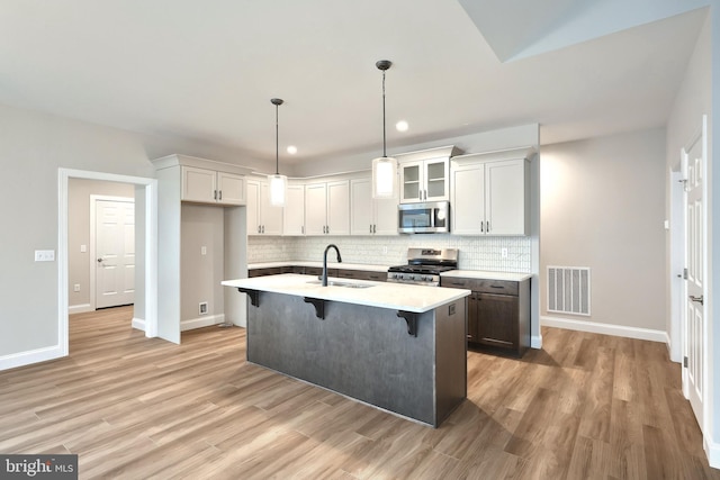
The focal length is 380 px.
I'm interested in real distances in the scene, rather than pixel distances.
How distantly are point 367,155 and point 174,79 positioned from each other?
3267mm

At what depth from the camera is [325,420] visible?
8.95 ft

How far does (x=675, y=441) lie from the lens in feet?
7.98

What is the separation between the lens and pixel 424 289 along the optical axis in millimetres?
3139

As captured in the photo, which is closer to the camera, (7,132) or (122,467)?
(122,467)

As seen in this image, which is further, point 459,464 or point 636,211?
point 636,211

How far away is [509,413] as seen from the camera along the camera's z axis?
9.28 ft

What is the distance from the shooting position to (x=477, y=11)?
2.26 meters

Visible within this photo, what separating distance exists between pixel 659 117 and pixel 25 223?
692 cm

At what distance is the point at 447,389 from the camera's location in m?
2.77

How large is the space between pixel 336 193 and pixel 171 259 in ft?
8.37

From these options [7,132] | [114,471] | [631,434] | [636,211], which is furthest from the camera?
[636,211]

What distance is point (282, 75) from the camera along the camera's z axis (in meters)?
3.13

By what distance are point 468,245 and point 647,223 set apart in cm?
220

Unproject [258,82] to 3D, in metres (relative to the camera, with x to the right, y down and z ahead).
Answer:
(-0.88, -1.37, 3.26)

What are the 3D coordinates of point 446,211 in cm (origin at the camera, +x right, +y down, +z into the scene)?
(109, -36, 475)

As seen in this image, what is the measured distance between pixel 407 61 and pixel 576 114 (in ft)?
7.48

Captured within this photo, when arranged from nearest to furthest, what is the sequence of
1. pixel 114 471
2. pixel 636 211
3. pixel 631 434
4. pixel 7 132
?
pixel 114 471, pixel 631 434, pixel 7 132, pixel 636 211

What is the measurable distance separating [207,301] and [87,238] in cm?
306

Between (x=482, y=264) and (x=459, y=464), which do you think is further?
(x=482, y=264)

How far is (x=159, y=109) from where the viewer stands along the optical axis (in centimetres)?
393

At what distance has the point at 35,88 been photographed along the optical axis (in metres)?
3.36

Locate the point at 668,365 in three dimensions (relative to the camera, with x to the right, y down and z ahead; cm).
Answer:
(312, 127, 379)
